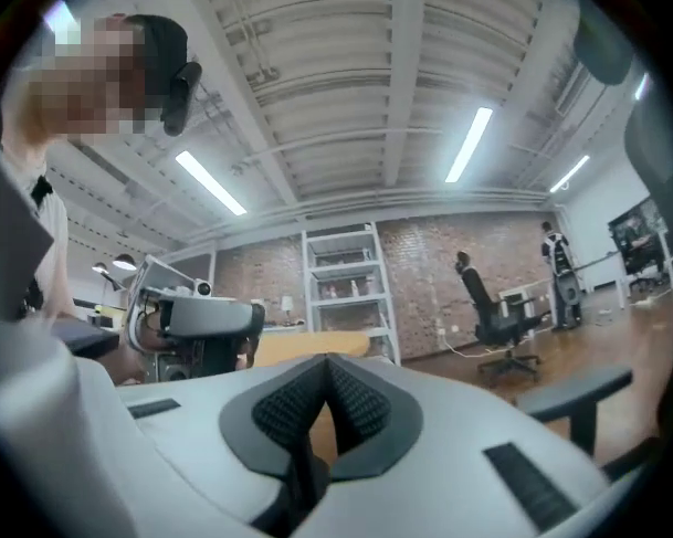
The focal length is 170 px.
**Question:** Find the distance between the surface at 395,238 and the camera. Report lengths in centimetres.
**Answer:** 269.5 centimetres.

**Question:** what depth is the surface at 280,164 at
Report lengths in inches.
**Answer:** 71.9 inches.

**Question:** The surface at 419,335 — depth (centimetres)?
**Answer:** 221.6 centimetres.

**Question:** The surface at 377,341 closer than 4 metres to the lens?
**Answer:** Yes.

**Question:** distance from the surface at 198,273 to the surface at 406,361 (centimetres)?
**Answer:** 423.5 centimetres.

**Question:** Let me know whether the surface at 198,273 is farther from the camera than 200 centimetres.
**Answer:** Yes.

